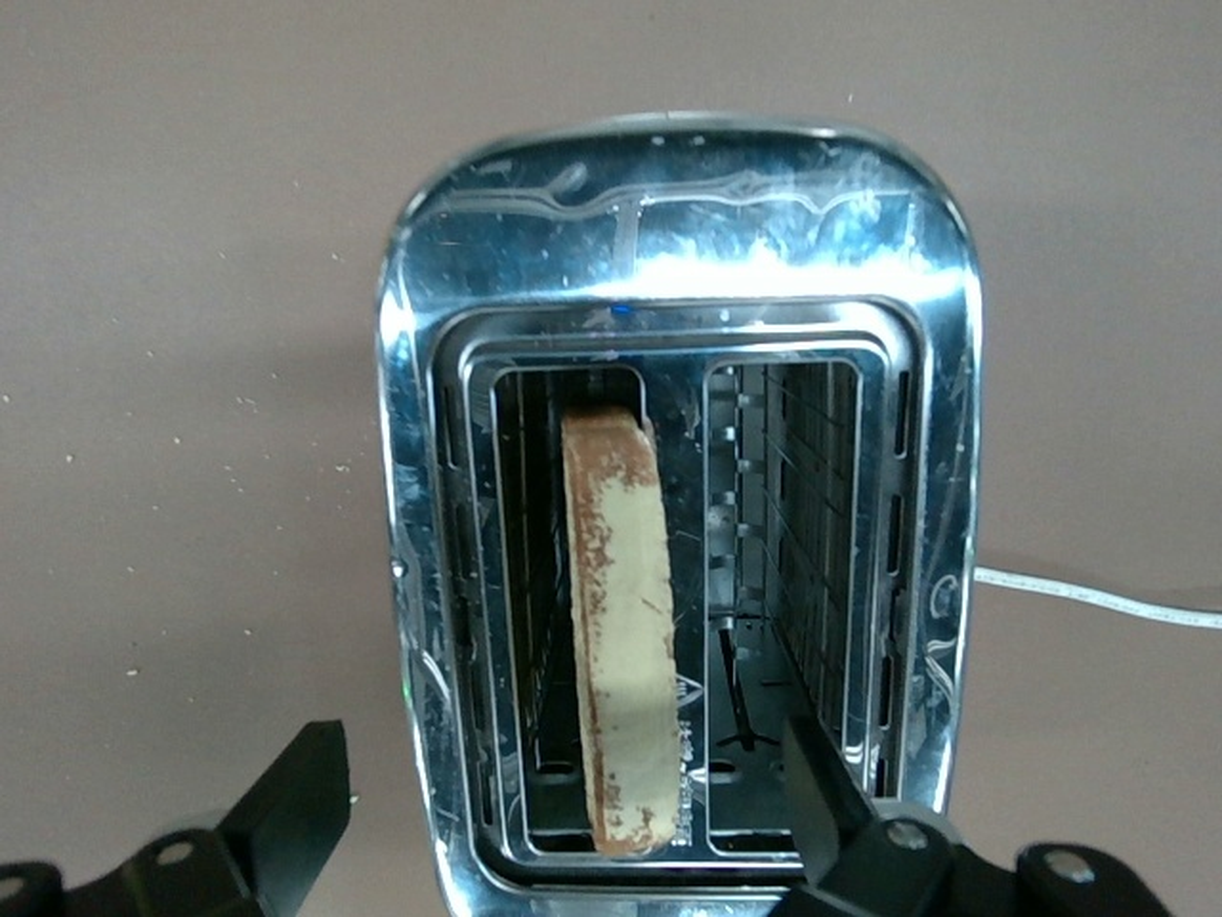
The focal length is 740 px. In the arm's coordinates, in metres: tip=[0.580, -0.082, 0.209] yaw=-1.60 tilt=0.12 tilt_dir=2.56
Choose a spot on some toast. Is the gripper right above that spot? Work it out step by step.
Toast: at (621, 612)
Spot straight below the gripper: (566, 730)
Gap right in the picture ≈ 0.013 m
Gap up in the picture ≈ 0.032 m
Picture right, in the arm's axes = (cos(yaw), sin(yaw)) = (cos(-1.60), sin(-1.60)) = (-0.029, -1.000)
Picture up, in the arm's axes = (-sin(yaw), cos(yaw)) = (1.000, -0.029)
Move = gap right * picture right + gap up * picture up = 0.013 * (-0.029, -1.000) + 0.032 * (1.000, -0.029) = (0.032, -0.014) m
Goal = tip + move = (0.580, -0.082) + (0.032, -0.014) = (0.612, -0.096) m
Length of the move = sqrt(0.032^2 + (-0.014)^2) = 0.035 m
Lined up (within 0.02 m)? 0.035 >= 0.02, so no
